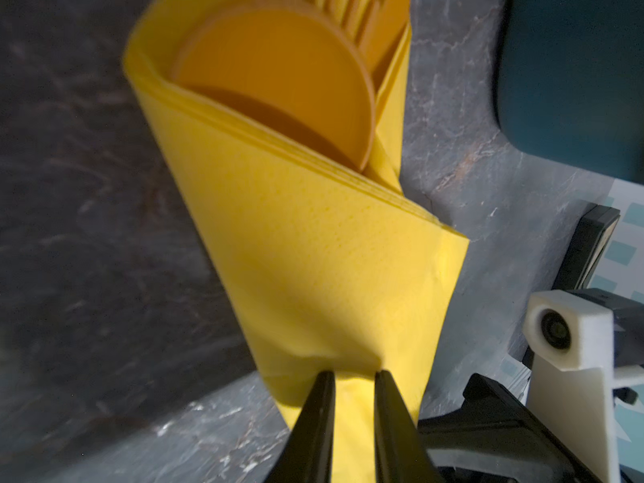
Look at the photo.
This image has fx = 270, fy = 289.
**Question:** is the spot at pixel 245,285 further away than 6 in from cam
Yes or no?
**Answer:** no

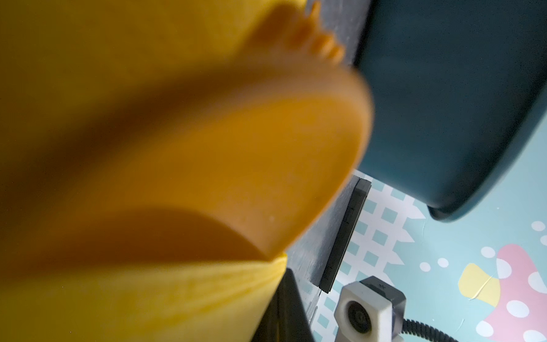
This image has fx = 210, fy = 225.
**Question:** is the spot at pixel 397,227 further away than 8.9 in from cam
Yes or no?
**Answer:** yes

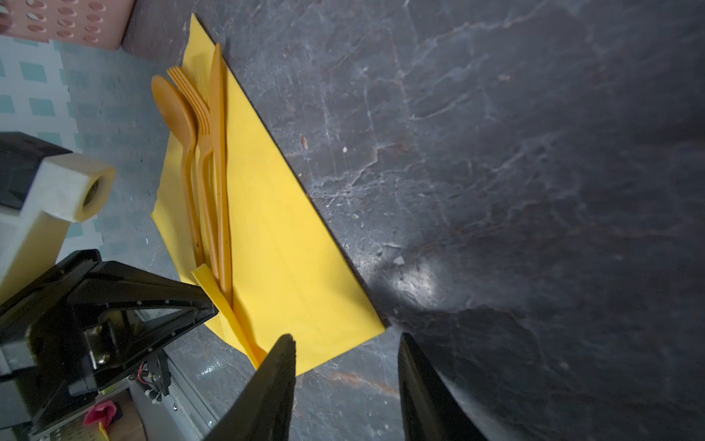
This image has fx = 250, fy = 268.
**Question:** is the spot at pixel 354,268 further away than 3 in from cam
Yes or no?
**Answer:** yes

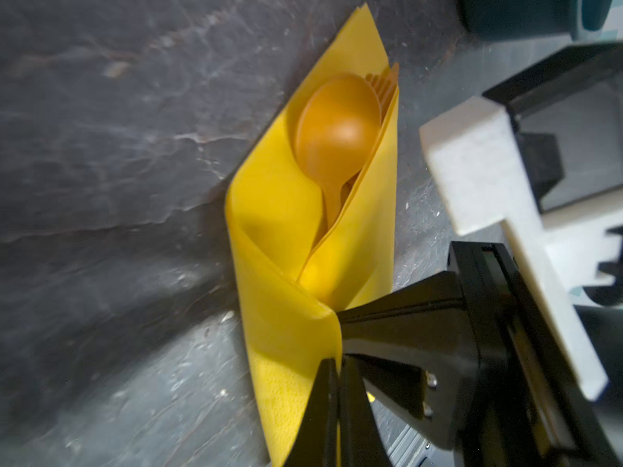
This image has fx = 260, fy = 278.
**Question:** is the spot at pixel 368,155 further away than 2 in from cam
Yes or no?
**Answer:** yes

